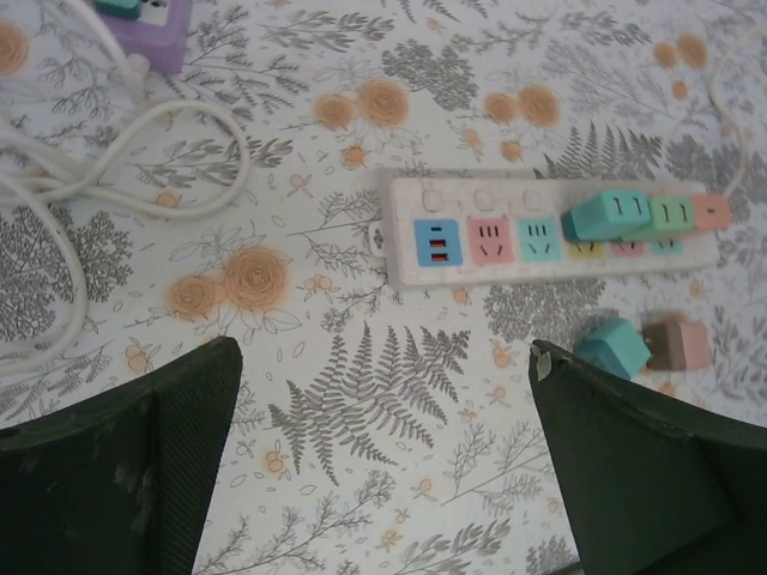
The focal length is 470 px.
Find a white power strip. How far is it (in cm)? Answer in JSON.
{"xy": [446, 232], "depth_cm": 33.6}
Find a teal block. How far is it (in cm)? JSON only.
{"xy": [611, 215], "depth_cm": 32.2}
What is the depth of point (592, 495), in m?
0.10
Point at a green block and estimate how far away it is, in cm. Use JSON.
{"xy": [672, 215], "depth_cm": 33.8}
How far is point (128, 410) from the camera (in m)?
0.09
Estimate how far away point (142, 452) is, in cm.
9.1
